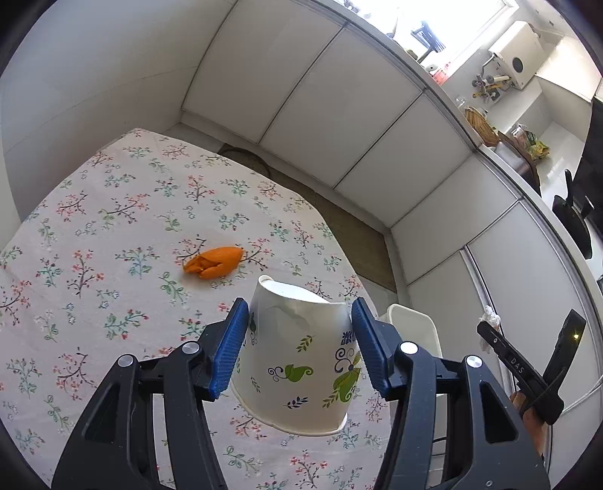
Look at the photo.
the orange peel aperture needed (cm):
3.6
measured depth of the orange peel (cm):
27.8
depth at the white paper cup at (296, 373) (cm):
9.1
